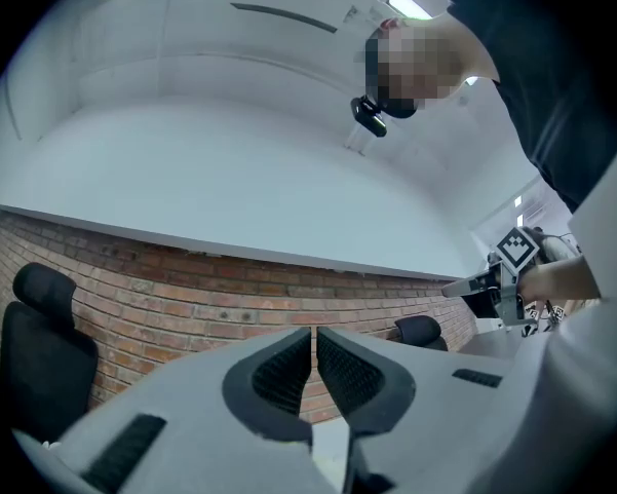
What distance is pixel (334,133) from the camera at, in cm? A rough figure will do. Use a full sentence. The z-distance from the camera to pixel (334,133) is 161 cm.
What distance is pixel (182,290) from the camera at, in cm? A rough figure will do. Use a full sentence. The z-distance from the camera to pixel (182,290) is 49 cm.
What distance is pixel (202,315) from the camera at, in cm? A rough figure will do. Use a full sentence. The z-distance from the camera to pixel (202,315) is 48 cm.
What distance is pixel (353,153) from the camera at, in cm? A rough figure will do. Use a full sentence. The z-distance from the camera to pixel (353,153) is 148 cm.
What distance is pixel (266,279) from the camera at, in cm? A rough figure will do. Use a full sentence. The z-distance from the camera to pixel (266,279) is 65 cm.
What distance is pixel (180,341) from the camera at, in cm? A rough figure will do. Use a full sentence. The z-distance from the camera to pixel (180,341) is 40 cm.
